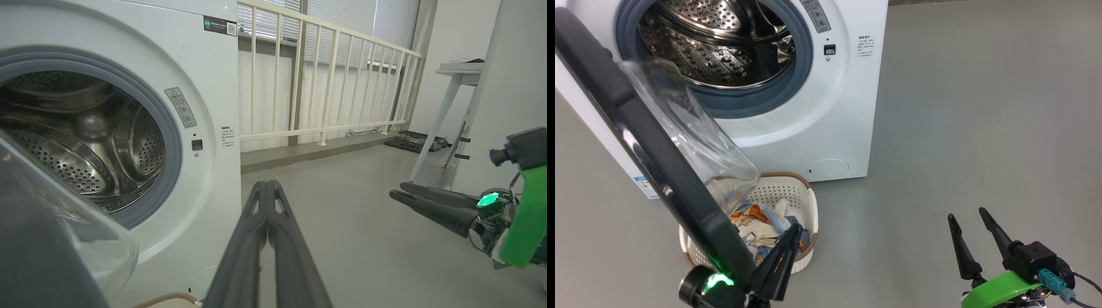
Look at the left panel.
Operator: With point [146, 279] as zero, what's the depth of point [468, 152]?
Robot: Looks like 61.8cm.
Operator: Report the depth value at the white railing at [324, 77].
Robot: It's 158.3cm away.
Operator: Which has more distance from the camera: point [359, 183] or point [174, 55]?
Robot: Point [359, 183] is more distant.
